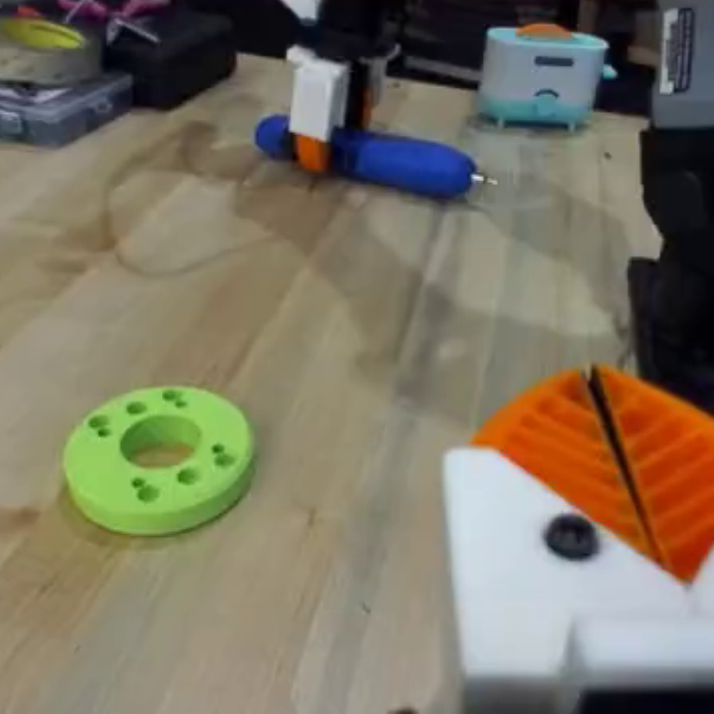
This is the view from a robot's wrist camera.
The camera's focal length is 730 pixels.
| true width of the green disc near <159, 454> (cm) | 8.4 |
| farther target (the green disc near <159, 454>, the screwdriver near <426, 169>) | screwdriver |
